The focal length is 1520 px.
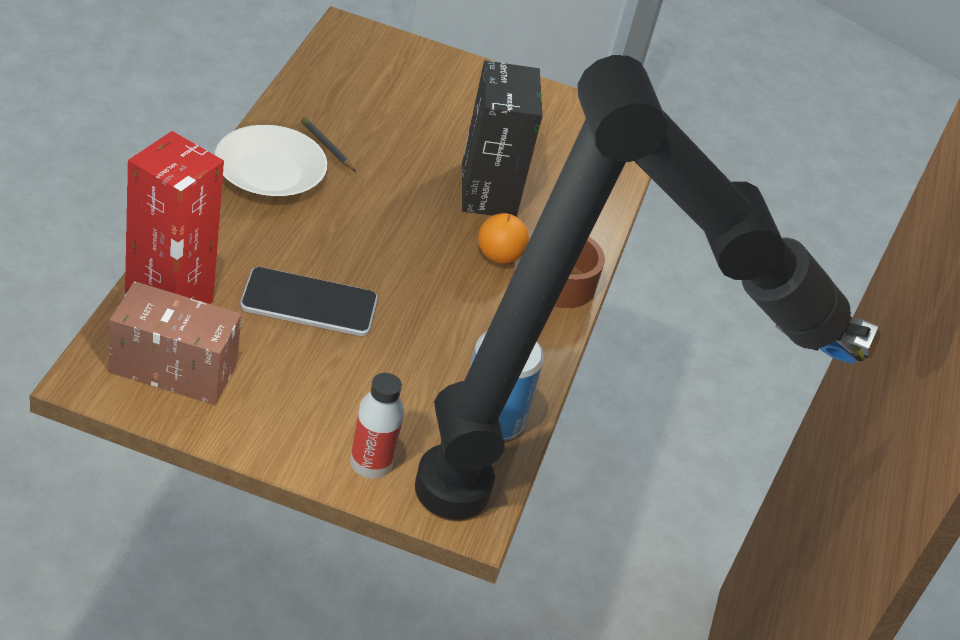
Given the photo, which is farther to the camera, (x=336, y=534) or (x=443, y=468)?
(x=336, y=534)

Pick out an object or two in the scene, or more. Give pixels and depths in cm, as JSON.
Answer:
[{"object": "phone", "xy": [309, 301], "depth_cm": 174.7}, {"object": "pencil", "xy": [327, 143], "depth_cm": 196.1}]

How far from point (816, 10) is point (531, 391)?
3008mm

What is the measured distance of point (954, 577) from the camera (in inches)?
113.88

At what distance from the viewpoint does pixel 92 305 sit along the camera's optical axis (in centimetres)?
299.8

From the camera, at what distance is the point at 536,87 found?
6.095 ft

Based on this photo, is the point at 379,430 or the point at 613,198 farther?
the point at 613,198

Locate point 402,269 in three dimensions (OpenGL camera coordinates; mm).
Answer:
(-93, 61, -1827)

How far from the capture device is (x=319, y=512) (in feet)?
5.14

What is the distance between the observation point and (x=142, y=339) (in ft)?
5.18

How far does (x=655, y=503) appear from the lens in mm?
2891

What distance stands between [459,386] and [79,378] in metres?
0.42

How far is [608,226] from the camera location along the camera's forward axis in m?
1.95

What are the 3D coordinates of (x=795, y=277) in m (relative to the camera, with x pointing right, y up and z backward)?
(0.291, 0.039, -1.400)

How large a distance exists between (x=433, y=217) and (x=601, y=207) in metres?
0.61

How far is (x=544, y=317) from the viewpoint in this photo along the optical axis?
1.40 metres

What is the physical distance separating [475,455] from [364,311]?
0.31 metres
